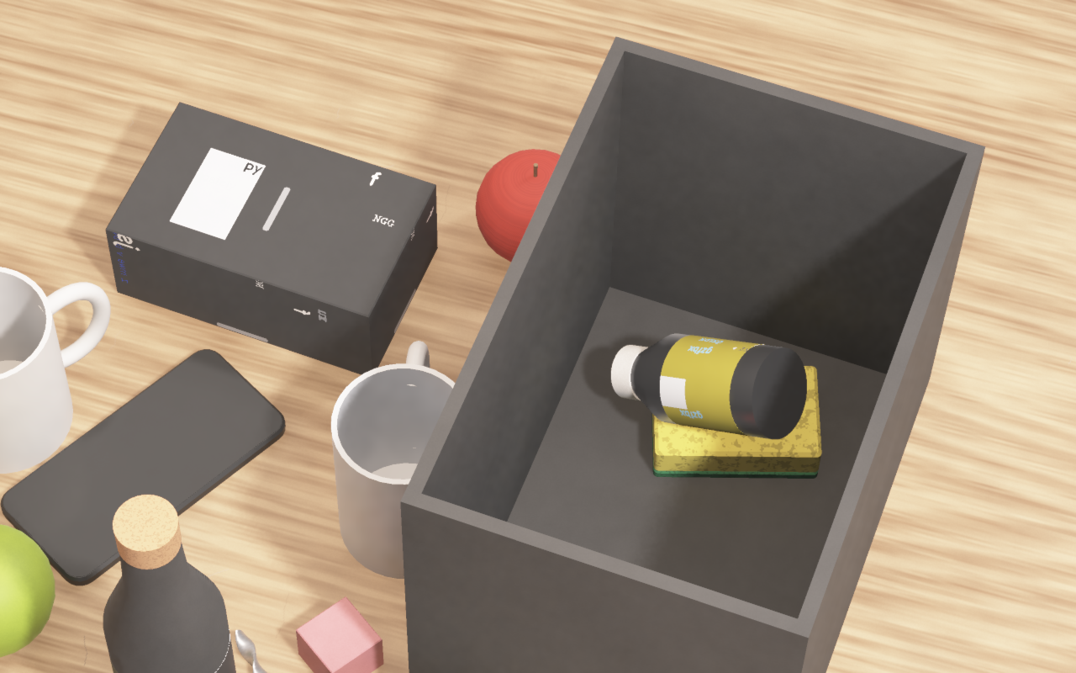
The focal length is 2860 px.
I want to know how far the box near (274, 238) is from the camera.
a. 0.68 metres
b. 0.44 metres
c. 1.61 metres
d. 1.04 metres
c

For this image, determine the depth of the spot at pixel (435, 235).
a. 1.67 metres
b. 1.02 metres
a

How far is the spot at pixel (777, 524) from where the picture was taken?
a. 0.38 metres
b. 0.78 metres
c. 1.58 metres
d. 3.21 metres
c

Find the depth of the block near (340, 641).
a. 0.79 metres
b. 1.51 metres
b

